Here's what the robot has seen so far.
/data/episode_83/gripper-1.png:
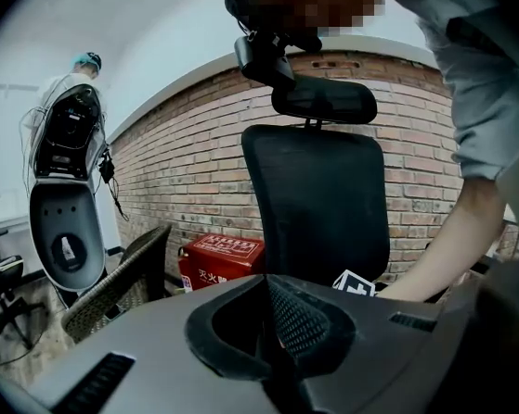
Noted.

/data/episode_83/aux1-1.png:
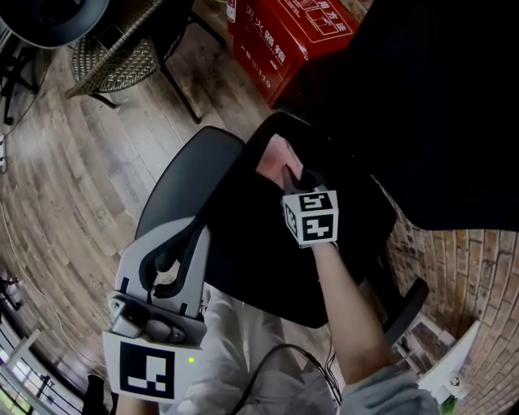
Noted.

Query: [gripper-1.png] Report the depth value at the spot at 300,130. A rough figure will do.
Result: 0.44 metres
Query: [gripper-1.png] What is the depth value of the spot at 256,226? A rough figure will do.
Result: 0.69 metres
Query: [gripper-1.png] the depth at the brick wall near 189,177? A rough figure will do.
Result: 0.79 metres
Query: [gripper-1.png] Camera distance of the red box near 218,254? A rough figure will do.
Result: 0.56 metres
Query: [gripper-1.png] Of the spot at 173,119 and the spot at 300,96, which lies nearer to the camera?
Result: the spot at 300,96
